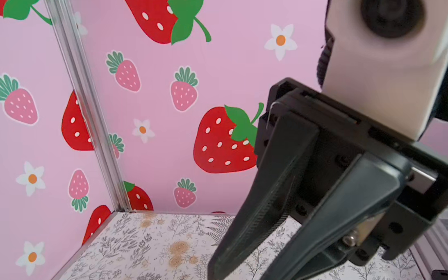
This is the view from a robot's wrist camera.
How far is the point at (65,267) from me, looking through this camera?
=> 595 millimeters
Which is further into the scene, the point at (358,145) or the point at (191,262)?
=> the point at (191,262)
depth from camera for the point at (76,86)
=> 703 millimeters
Work out how far the point at (219,127) is from the camera's viewpoint.
=> 675 millimeters
Looking at this photo, what's the depth of the point at (166,198)?
=> 788 millimeters
Estimate the distance between the camera and the point at (121,272).
=> 551 millimeters
Find the distance between the point at (121,272) and the point at (191,262).
=> 145 millimeters
